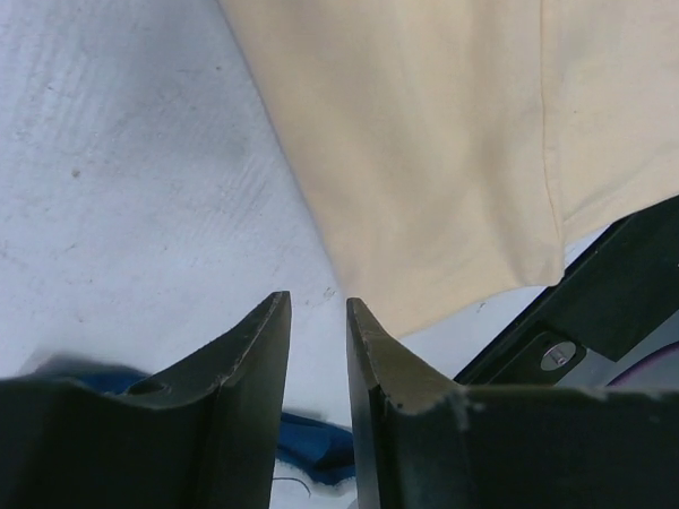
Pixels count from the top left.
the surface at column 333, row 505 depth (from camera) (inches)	12
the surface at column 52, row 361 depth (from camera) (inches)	8
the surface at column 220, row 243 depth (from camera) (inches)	8
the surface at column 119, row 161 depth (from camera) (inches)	7
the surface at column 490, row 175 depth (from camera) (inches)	9
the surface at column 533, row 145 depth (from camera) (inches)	9
